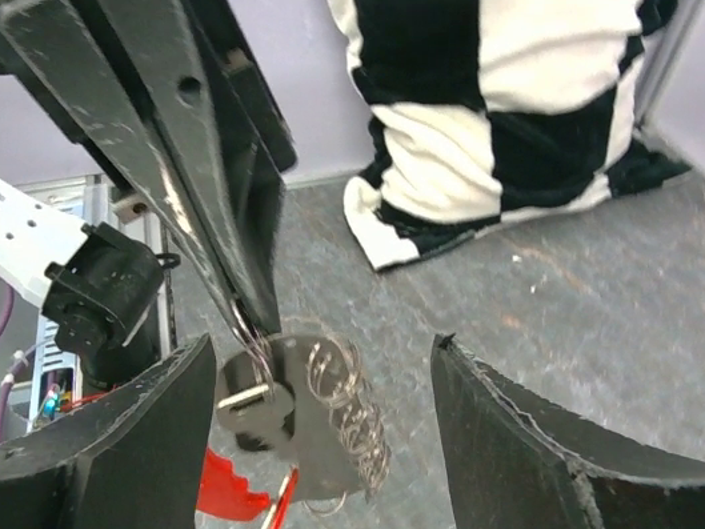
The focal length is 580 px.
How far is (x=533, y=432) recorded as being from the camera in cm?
8.5

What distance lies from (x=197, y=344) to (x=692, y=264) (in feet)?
2.223

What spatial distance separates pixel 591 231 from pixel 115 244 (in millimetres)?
532

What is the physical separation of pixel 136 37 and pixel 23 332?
0.485 metres

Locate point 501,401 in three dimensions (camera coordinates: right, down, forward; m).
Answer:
(0.025, 0.023, 0.098)

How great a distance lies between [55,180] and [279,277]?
0.342m

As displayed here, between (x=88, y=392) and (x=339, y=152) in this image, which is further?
(x=339, y=152)

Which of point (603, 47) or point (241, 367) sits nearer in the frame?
point (241, 367)

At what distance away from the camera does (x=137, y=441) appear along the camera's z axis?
0.086 m

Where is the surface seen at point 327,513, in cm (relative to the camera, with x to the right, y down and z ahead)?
(-2.0, 19.6, 44.6)

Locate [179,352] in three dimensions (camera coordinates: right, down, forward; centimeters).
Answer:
(-3.9, 2.0, 12.7)

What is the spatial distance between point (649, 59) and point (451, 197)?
432mm

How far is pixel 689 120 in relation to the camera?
827 millimetres

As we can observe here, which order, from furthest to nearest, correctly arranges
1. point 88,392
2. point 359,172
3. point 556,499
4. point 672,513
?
point 359,172 → point 88,392 → point 556,499 → point 672,513

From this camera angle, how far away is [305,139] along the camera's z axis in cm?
78.1

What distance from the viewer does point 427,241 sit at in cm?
65.1

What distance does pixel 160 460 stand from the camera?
3.84 inches

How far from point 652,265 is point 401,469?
0.386m

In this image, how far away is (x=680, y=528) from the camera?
0.049 m

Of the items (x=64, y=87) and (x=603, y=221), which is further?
(x=603, y=221)

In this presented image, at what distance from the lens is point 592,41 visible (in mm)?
542

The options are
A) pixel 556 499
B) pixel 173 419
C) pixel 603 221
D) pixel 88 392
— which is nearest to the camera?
pixel 556 499

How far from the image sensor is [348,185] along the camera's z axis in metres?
0.692
